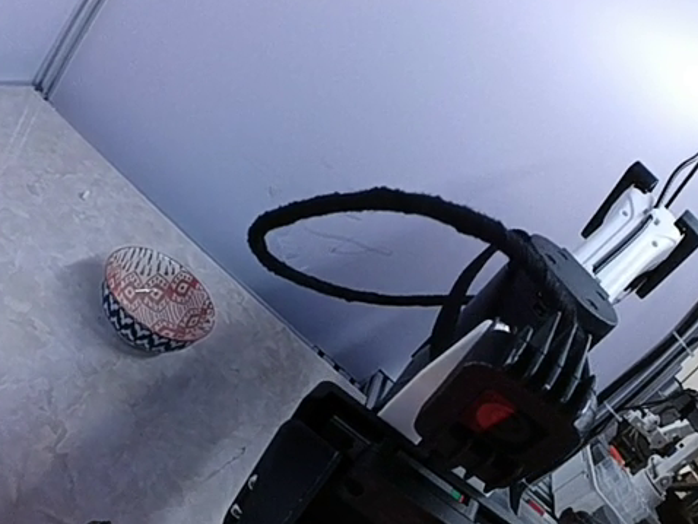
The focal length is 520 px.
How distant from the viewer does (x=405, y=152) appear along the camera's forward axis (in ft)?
2.23

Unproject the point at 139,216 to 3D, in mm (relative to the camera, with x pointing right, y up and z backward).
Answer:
(-269, 61, -628)

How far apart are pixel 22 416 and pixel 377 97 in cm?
55.9

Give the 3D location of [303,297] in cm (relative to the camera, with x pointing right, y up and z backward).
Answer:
(-6.8, -5.1, -75.6)

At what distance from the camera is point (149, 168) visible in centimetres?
75.8

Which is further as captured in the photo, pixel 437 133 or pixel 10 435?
pixel 437 133

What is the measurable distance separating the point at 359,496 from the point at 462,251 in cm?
56.5

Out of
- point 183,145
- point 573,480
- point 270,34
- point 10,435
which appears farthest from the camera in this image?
point 573,480

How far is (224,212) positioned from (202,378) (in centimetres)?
32.8

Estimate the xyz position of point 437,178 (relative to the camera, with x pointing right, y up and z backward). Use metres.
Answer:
(0.118, 0.112, -0.679)

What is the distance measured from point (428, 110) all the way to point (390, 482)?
0.58 m

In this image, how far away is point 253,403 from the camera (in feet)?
1.67

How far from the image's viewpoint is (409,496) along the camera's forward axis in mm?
152

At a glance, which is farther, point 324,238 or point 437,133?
point 324,238

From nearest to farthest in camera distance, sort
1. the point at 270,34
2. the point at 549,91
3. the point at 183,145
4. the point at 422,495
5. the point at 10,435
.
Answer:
the point at 422,495 → the point at 10,435 → the point at 549,91 → the point at 270,34 → the point at 183,145

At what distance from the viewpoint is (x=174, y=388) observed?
44.8 centimetres

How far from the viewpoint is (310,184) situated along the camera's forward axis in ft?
2.35

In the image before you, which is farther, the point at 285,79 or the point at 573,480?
the point at 573,480

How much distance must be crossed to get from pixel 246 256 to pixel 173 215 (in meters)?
0.14

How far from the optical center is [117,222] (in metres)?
0.58

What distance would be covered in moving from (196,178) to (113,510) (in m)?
0.54

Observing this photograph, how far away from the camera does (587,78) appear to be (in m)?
0.60

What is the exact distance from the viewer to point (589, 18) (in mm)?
582
